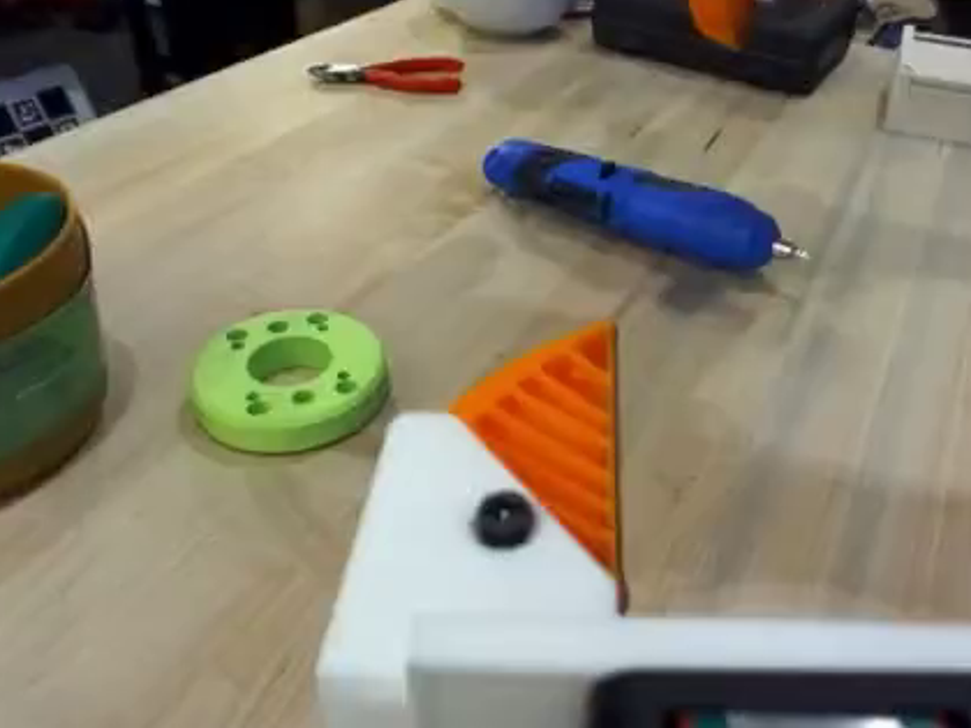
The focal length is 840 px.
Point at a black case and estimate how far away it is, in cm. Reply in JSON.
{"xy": [791, 54], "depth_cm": 75.8}
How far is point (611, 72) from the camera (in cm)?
80.1
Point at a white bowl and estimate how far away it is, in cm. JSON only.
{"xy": [505, 3], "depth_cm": 80.6}
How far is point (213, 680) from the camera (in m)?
0.291
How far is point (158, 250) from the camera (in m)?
0.504
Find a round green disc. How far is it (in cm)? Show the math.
Position in the image: (287, 391)
Edges: (193, 381), (387, 381)
Span in pixels = 387 − 193 = 194 px
Real span ≈ 8.6 cm
Depth = focal length × real span / span in pixels = 840 × 8.6 / 194 = 37.2 cm
